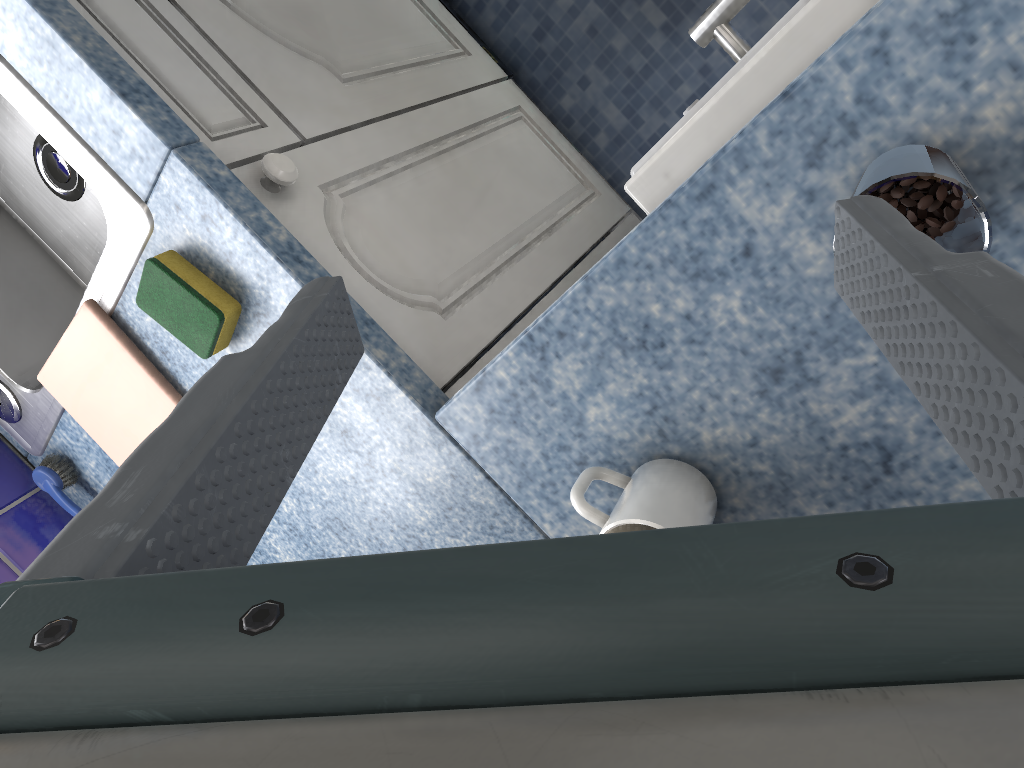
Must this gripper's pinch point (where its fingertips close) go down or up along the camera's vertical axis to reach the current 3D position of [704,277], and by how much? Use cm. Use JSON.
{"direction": "up", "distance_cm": 4.8}

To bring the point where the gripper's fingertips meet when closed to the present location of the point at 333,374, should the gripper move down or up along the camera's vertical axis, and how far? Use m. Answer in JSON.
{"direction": "down", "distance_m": 0.025}

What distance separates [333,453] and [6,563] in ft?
1.722

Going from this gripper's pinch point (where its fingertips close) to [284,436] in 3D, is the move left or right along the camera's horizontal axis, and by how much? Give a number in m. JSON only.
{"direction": "left", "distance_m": 0.068}

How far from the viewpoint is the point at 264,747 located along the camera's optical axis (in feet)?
0.208

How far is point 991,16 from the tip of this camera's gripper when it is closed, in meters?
0.361

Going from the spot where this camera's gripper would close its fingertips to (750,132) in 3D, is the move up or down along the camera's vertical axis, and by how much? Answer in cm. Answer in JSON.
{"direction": "up", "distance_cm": 13.3}

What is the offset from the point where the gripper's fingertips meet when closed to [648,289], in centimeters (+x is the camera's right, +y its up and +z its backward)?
(8.2, 4.2, -36.1)

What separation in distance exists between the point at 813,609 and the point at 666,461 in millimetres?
563

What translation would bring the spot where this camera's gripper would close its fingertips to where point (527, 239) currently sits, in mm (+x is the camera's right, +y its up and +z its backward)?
(3, 172, -849)

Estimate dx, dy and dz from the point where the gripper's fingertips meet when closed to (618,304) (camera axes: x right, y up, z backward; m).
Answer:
(0.062, 0.033, -0.377)

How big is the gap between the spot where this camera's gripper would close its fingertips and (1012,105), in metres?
0.365

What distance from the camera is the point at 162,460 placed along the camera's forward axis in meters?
0.133

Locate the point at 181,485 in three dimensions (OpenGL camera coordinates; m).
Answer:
(-0.055, -0.017, -0.127)

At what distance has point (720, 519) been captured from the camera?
0.633 metres

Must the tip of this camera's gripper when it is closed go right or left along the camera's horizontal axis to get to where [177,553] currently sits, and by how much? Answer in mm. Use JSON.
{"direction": "left", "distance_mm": 73}

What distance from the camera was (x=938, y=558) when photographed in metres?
0.069

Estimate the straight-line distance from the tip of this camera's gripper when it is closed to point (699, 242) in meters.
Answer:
0.355

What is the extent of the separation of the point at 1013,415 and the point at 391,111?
1001 mm

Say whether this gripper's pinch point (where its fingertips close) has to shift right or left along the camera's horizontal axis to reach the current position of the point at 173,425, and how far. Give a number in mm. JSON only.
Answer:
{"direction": "left", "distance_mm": 83}
